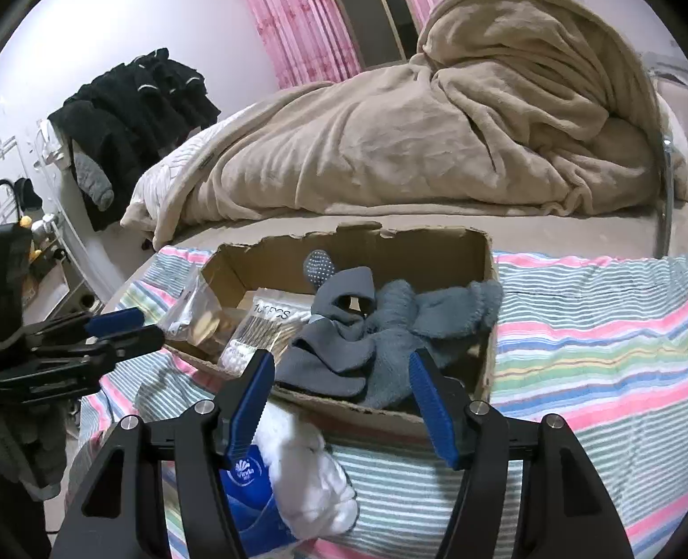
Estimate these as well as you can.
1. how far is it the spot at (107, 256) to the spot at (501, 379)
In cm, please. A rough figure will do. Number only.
192
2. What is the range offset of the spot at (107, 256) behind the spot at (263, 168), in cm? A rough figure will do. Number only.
77
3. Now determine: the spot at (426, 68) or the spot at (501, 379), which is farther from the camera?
spot at (426, 68)
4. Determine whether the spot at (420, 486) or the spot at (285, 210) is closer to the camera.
spot at (420, 486)
